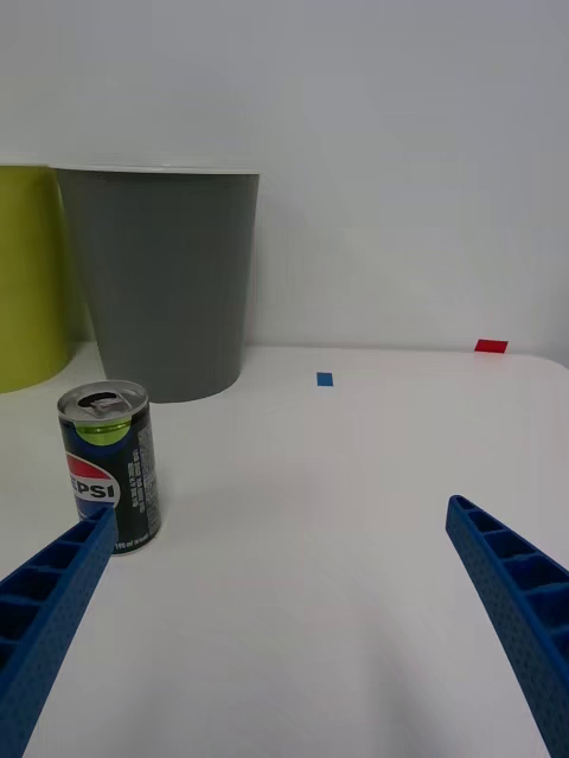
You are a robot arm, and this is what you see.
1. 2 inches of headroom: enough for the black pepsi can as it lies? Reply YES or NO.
NO
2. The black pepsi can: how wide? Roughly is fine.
around 2 inches
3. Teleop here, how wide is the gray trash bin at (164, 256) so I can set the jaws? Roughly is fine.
around 6 inches
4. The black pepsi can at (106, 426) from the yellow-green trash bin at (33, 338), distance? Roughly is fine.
around 12 inches
